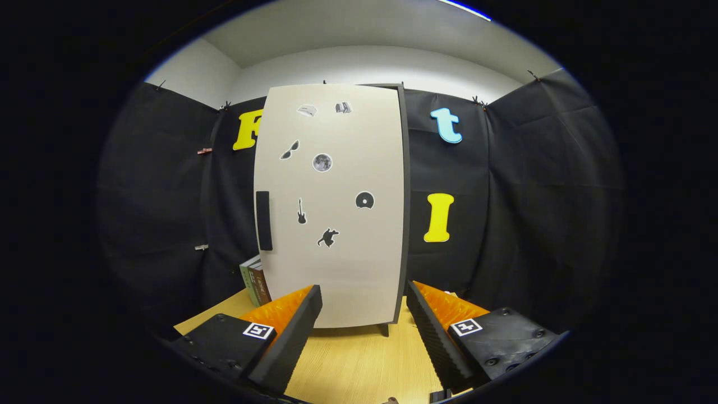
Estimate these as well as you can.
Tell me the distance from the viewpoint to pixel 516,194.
790 mm.

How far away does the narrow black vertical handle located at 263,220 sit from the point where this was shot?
Roughly 358 mm.

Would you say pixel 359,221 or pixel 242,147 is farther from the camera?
Pixel 242,147 is the farther one.

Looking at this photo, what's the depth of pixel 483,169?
About 1010 mm.

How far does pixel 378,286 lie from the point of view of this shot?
Pixel 378,286 sits about 431 mm away.

